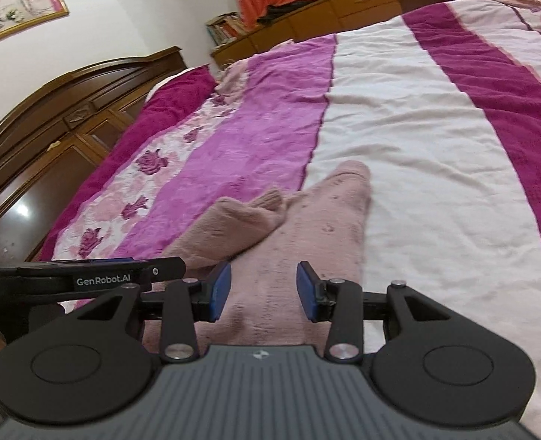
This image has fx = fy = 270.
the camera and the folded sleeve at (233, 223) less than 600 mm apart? Yes.
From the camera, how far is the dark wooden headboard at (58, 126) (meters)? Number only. 1.000
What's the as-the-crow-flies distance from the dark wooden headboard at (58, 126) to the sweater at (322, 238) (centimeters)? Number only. 139.7
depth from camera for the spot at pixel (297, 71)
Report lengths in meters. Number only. 0.823
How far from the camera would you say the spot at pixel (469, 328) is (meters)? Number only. 0.057
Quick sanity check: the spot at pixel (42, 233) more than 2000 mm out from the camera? No.
